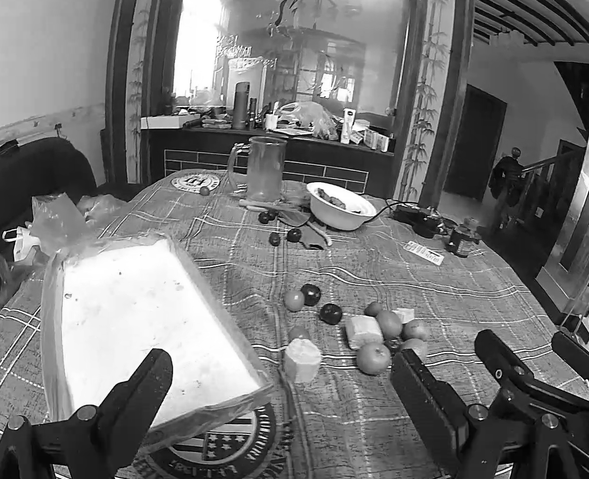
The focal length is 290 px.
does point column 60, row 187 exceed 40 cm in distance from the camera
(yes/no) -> Yes.
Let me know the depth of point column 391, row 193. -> From where the picture was taken, point column 391, row 193 is about 130.9 cm away.
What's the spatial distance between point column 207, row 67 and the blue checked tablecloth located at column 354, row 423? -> The 3D distance between point column 207, row 67 and the blue checked tablecloth located at column 354, row 423 comes to 156.4 cm.
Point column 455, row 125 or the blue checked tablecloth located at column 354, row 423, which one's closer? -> From the camera's viewpoint, the closer of the blue checked tablecloth located at column 354, row 423 and point column 455, row 125 is the blue checked tablecloth located at column 354, row 423.
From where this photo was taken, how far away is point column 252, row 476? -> Seen from the camera, point column 252, row 476 lies at a depth of 15.8 cm.
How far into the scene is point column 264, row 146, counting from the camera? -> The distance between the lens and point column 264, row 146 is 56.4 cm.
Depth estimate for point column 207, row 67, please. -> Point column 207, row 67 is at a depth of 124.8 cm.
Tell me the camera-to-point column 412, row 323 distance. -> From where the picture was taken, point column 412, row 323 is about 31.1 cm away.
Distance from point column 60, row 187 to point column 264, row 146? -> In the real scene, point column 264, row 146 and point column 60, row 187 are separated by 101.2 cm, point to point.
